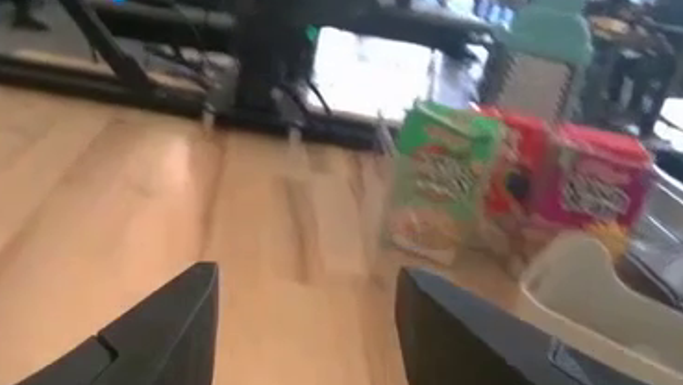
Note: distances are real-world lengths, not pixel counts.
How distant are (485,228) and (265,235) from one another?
0.627ft

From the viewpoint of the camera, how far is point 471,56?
116.0cm

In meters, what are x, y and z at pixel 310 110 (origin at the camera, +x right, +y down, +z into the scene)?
(-0.043, -0.106, 0.773)

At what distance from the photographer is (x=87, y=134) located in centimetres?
59.6

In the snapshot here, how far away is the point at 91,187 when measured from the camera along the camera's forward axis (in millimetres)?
492

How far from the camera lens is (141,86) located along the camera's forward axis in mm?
708

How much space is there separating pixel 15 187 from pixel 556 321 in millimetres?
403

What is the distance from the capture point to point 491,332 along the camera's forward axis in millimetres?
80

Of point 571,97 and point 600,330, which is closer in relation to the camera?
point 600,330

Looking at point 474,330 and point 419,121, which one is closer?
point 474,330

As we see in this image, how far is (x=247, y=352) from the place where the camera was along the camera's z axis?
354 mm

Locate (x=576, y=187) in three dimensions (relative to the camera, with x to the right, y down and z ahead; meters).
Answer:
(0.179, -0.004, 0.492)

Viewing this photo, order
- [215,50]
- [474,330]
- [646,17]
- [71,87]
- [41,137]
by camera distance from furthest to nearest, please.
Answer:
[646,17] → [215,50] → [71,87] → [41,137] → [474,330]

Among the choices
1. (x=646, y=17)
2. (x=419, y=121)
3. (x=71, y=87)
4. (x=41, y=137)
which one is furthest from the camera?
(x=646, y=17)

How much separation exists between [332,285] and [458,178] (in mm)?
132

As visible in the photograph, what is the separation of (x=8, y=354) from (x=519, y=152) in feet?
1.327

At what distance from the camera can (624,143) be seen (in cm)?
52.3

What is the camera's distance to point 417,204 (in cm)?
50.3

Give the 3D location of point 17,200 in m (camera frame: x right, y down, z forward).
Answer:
(-0.253, 0.007, 0.442)

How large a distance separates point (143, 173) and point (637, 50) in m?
3.897

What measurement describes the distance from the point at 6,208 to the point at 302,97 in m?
0.414

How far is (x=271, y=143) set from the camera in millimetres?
704

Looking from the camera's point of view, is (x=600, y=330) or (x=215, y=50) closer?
(x=600, y=330)
